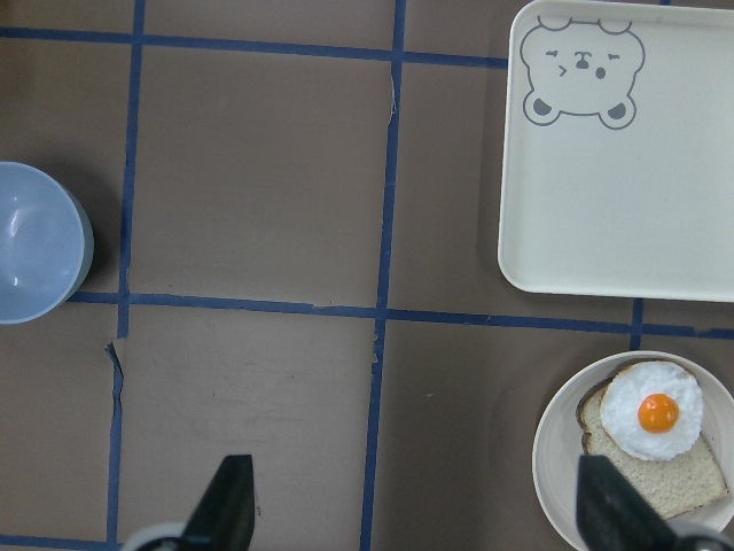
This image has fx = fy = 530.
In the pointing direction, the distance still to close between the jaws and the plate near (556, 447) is 324 millimeters.
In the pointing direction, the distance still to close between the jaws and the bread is 305 millimeters.
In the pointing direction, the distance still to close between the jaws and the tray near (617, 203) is 347 millimeters.
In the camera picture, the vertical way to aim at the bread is down.
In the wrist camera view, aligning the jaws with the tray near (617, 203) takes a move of 219 millimeters to the right and 90 millimeters up.
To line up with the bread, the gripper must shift right.
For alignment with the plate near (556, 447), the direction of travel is right.
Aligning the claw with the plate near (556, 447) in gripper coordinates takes 162 millimeters to the right and 136 millimeters down.
